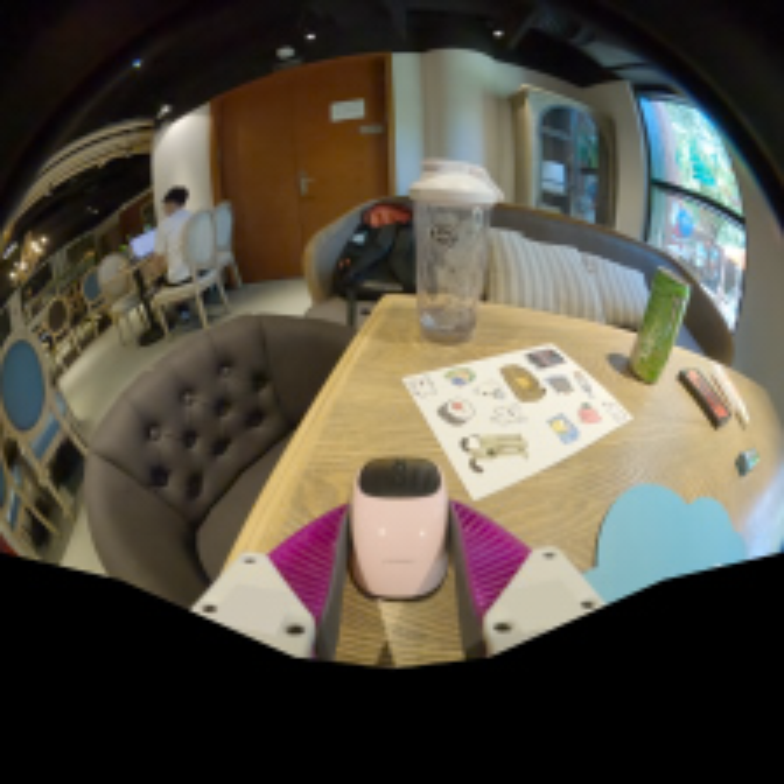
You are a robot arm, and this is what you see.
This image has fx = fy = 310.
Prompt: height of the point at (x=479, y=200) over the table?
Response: about 17.6cm

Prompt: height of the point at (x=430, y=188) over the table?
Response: about 18.6cm

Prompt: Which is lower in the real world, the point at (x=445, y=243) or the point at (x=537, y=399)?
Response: the point at (x=537, y=399)

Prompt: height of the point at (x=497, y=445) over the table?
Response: about 0.0cm

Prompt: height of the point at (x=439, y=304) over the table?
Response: about 5.4cm

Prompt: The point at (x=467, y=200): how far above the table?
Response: about 17.5cm

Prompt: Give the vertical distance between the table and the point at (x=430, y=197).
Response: about 17.6cm

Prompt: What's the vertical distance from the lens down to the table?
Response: about 19.8cm

